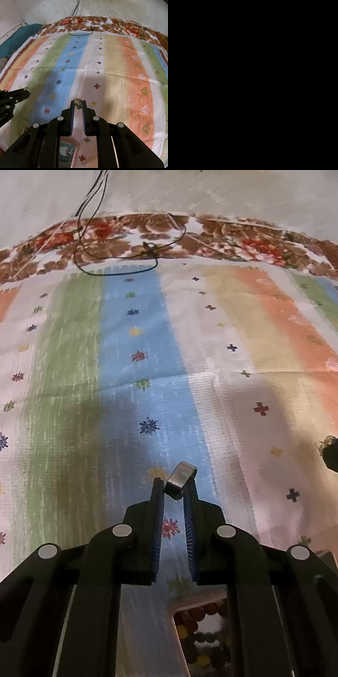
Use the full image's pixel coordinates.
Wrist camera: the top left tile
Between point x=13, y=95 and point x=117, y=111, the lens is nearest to point x=13, y=95.
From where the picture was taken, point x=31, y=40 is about 23.0 in away.
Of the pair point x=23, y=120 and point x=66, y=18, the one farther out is point x=66, y=18.
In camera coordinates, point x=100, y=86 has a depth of 10.3 in.
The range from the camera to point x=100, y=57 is 13.5 in.
